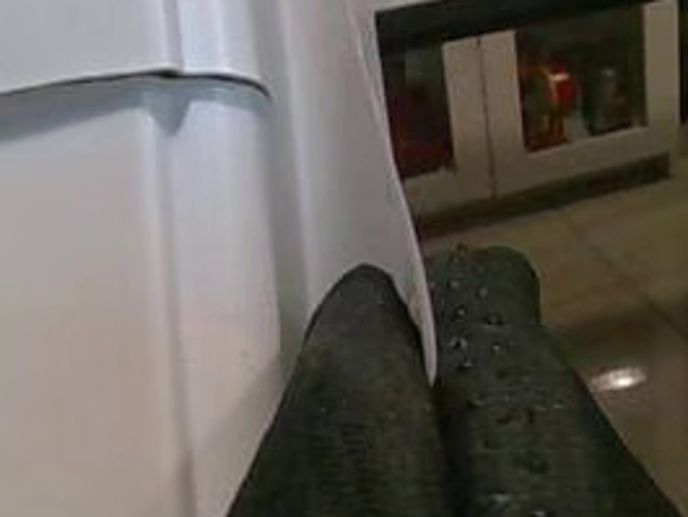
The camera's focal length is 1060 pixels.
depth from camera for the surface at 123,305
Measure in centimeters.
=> Roughly 9.1 cm from the viewpoint.
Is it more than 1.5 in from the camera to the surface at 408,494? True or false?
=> true
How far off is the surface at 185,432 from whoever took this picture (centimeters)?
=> It's about 8.9 cm away.
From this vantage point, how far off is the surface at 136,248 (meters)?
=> 0.091 m.
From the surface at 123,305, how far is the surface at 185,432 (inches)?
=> ~0.5 in
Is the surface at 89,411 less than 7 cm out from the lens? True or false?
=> false
